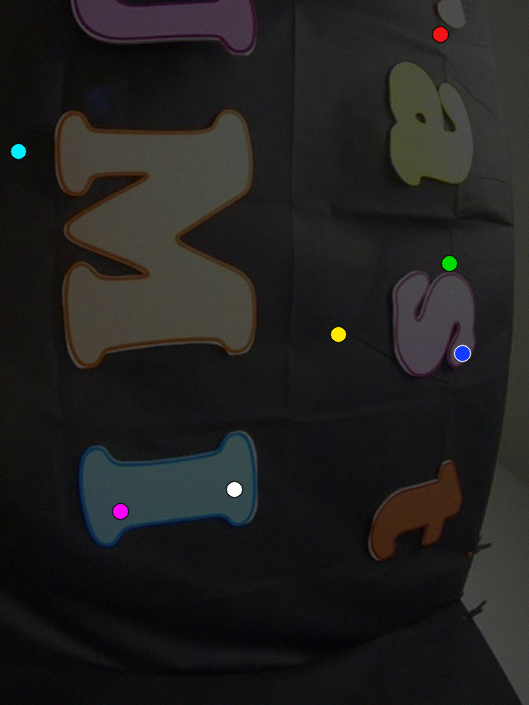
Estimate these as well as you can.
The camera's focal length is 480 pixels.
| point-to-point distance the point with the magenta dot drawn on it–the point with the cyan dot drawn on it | 0.578 m |
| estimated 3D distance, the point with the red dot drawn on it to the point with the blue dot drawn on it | 0.647 m |
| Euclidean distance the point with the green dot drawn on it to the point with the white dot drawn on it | 0.606 m |
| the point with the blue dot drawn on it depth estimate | 0.894 m |
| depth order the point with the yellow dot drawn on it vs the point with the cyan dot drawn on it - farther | the point with the yellow dot drawn on it |
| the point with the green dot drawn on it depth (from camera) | 0.841 m |
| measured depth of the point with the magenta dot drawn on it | 0.691 m |
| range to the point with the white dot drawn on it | 0.756 m |
